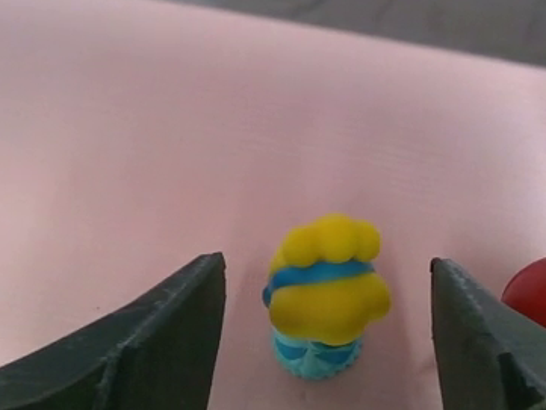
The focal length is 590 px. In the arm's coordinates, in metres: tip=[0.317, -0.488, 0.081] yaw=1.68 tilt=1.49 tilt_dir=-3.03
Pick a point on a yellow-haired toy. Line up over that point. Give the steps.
Yellow-haired toy: pixel (324, 292)
Going straight down, the gripper lands at: (326, 270)
Error right in the picture ≈ 0.000 m
Error up in the picture ≈ -0.011 m
Picture right, in the arm's axes = (cos(yaw), sin(yaw)) = (cos(1.68), sin(1.68)) = (-0.109, 0.994)
Picture up, in the arm's axes = (-sin(yaw), cos(yaw)) = (-0.994, -0.109)
Move = error right * picture right + error up * picture up = 0.000 * (-0.109, 0.994) + (-0.011) * (-0.994, -0.109) = (0.011, 0.001) m
Goal = tip + move = (0.317, -0.488) + (0.011, 0.001) = (0.328, -0.487) m
Distance to move = sqrt(0.011^2 + 0.001^2) = 0.011 m
Lined up before moving (within 0.02 m)? 0.011 < 0.02, so yes
